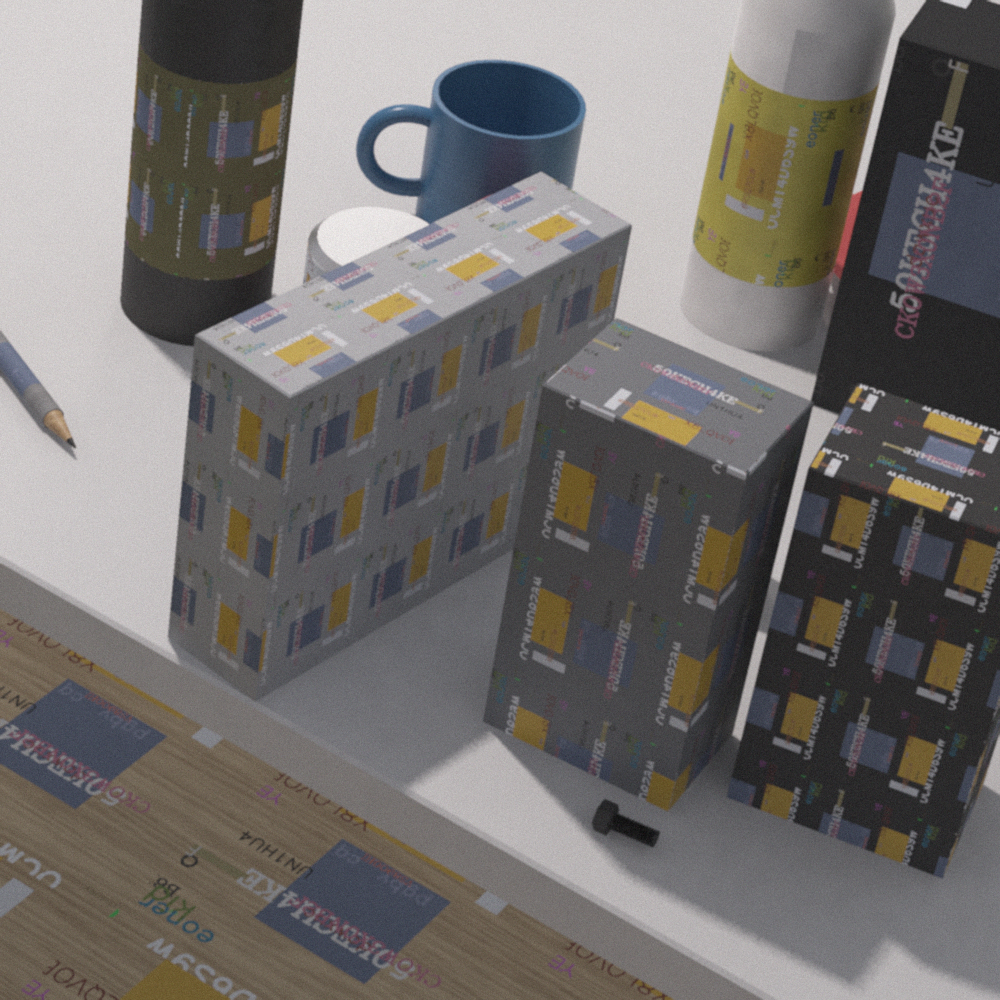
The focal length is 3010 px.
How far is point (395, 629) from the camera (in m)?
1.34
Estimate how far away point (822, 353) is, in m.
1.51
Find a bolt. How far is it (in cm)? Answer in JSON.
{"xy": [622, 824], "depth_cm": 124.9}
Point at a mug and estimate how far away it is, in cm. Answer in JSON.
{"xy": [477, 153], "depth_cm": 155.6}
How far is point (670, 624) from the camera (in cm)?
121.8
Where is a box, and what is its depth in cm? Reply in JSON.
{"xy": [643, 559], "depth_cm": 120.9}
